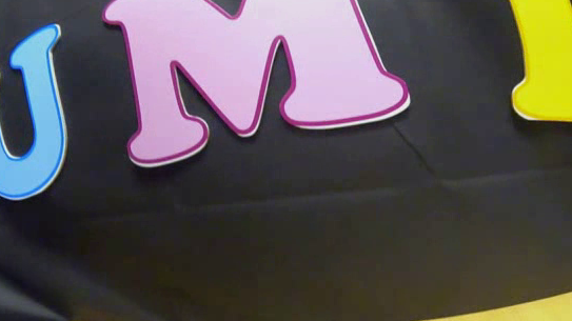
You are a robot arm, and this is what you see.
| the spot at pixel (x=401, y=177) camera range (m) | 0.388 |
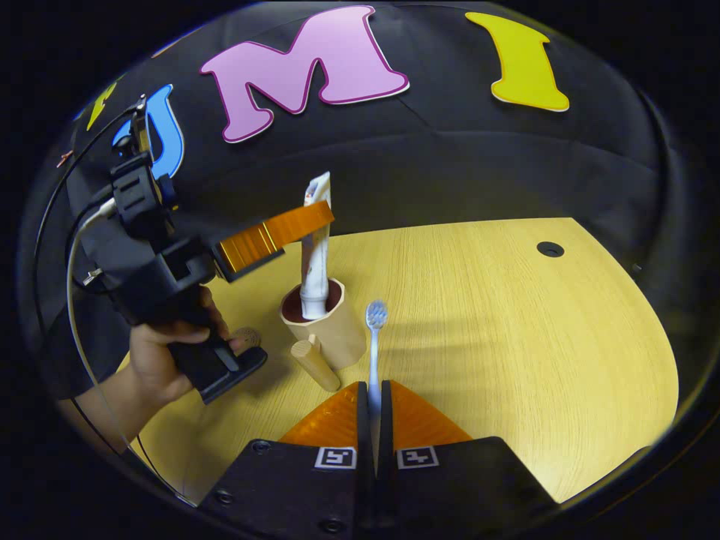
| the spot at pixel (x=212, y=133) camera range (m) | 0.348 |
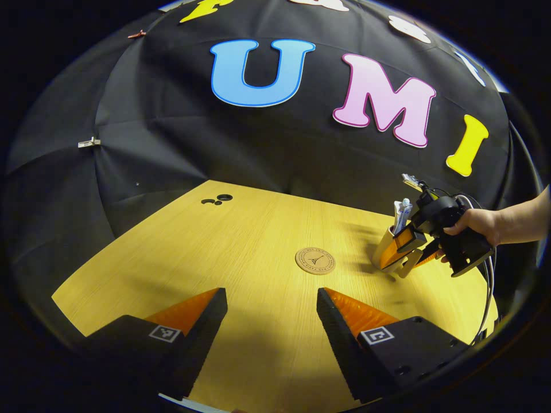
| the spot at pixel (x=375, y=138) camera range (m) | 0.484 |
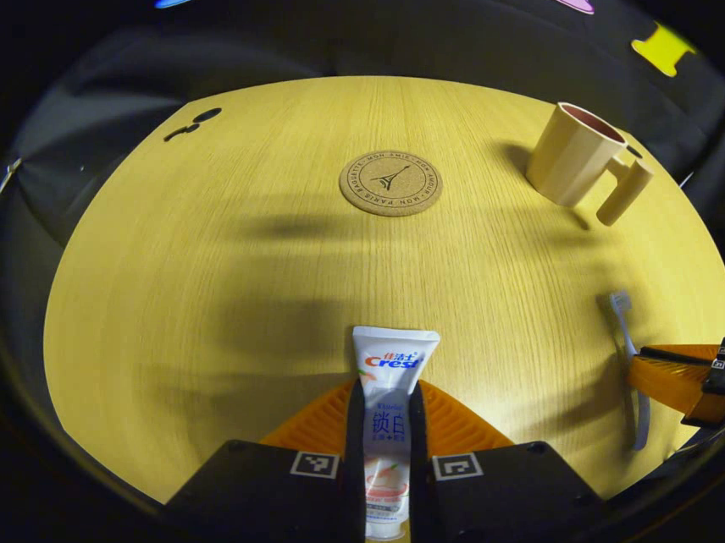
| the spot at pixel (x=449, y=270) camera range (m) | 0.177 |
